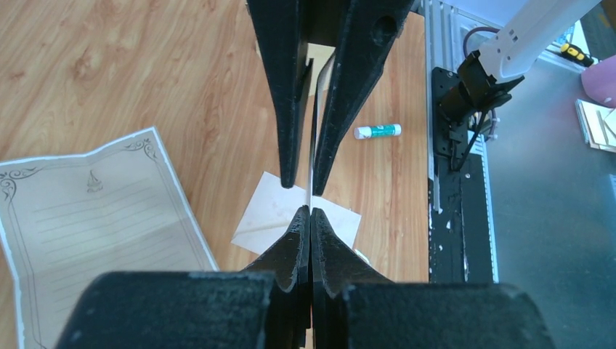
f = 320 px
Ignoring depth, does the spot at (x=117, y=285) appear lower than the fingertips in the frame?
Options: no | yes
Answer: yes
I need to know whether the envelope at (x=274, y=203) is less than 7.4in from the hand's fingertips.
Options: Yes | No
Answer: No
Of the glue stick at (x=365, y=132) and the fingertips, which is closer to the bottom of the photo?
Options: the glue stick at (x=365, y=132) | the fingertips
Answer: the fingertips
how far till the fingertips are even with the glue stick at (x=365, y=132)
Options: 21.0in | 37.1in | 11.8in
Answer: 11.8in
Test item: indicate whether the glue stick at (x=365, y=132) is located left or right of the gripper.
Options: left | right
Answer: right
